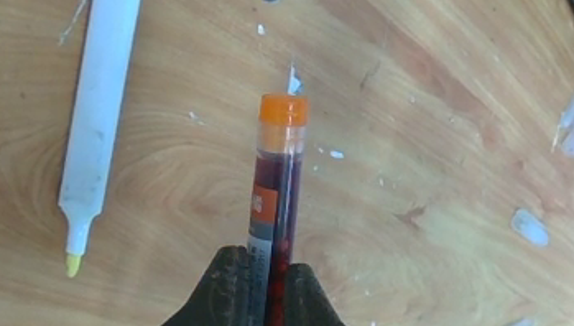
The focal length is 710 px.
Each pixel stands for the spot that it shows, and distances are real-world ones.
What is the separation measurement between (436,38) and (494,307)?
20.2cm

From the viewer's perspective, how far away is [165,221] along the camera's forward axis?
0.237 m

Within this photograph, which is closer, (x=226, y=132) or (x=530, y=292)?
(x=226, y=132)

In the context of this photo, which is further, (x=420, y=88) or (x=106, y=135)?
(x=420, y=88)

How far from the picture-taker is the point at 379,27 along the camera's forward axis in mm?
296

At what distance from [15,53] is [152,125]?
51mm

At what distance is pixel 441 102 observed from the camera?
345mm

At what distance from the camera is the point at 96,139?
0.662ft

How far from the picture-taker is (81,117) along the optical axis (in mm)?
199

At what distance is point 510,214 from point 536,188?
0.035m

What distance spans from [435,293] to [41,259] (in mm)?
240

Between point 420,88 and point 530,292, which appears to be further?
point 530,292

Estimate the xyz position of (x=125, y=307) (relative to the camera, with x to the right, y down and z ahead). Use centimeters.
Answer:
(-5.4, 4.8, 23.3)

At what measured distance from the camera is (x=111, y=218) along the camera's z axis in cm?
22.0

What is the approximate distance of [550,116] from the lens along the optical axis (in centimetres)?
44.2

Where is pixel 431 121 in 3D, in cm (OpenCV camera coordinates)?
(6.9, -2.0, 34.3)

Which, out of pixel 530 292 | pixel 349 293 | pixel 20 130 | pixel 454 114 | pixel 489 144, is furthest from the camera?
pixel 530 292

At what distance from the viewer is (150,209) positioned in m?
0.232

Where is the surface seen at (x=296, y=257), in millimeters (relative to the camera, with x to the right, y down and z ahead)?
(4, 39, 293)

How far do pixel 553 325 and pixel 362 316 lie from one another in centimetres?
26.2

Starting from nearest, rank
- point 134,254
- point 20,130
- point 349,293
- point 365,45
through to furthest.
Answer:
point 20,130, point 134,254, point 365,45, point 349,293

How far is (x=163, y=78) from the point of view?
0.732ft

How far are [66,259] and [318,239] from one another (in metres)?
0.120
